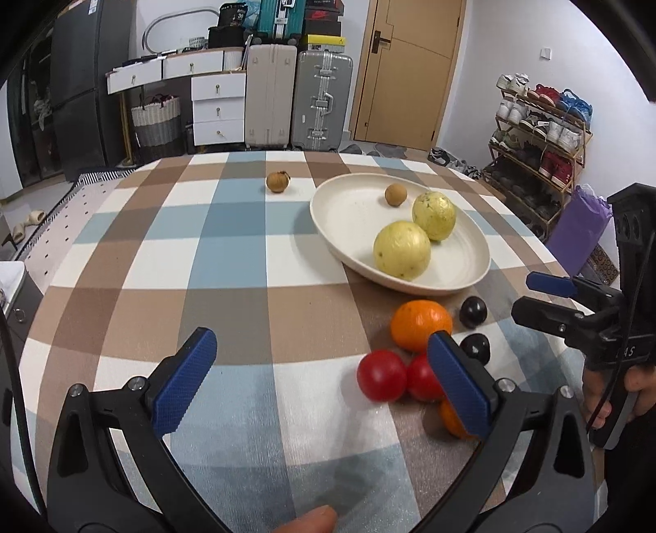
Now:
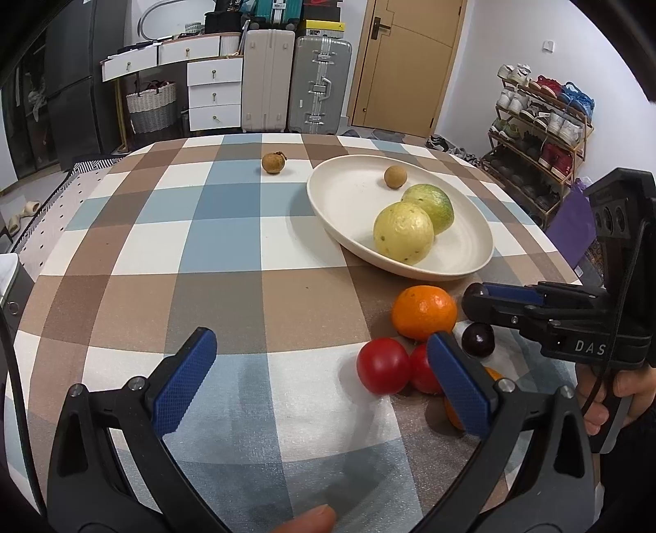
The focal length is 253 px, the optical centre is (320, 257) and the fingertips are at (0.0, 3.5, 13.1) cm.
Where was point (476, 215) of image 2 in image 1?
[474, 229]
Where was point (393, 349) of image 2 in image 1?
[391, 360]
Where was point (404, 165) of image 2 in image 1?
[404, 183]
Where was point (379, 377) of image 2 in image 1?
[378, 387]
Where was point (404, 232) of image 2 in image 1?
[400, 249]
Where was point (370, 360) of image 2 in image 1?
[369, 371]
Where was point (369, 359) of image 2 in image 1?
[368, 370]
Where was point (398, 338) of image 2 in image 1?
[396, 350]
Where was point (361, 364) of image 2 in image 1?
[361, 374]
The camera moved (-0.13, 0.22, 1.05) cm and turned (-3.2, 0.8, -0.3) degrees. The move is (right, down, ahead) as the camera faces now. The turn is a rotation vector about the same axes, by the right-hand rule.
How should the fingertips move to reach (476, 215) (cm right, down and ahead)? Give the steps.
In image 1: (474, 229)
Lens distortion: too large to triangulate
Depth by eye ≈ 24.7 cm
Right of the camera ≈ 17.8 cm
Down from the camera ≈ -4.8 cm
Offset = (right, down, depth) - fingertips = (17.8, -4.8, 24.7) - (0.0, 3.5, 13.1) = (17.8, -8.3, 11.6) cm
Between the fingers? no
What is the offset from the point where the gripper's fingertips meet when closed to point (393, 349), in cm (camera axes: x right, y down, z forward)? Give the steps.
In image 1: (391, 360)
Lens distortion: small
With the camera's turn undone = (391, 360) rotated by (3.2, -0.8, 0.3) degrees = (385, 344)
Parallax in x = 385 - 393 = -8 px, too small to triangulate
Depth by eye ≈ 12.2 cm
Right of the camera ≈ 3.8 cm
Down from the camera ≈ 4.8 cm
Offset = (right, down, depth) - fingertips = (3.8, 4.8, 12.2) - (0.0, 3.5, 13.1) = (3.8, 1.3, -0.9) cm
Between the fingers? maybe
